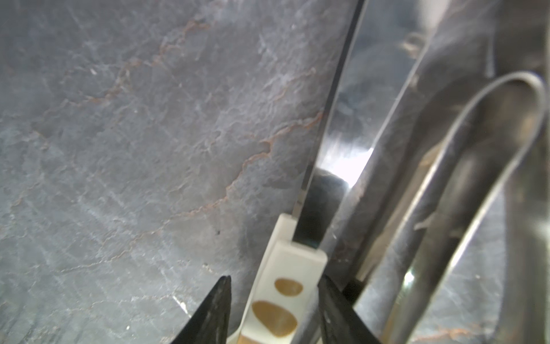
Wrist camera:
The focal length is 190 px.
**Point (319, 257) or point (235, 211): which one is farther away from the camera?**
Point (235, 211).

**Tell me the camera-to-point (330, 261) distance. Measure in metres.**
0.095 m.

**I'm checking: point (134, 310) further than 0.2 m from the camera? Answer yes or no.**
No.

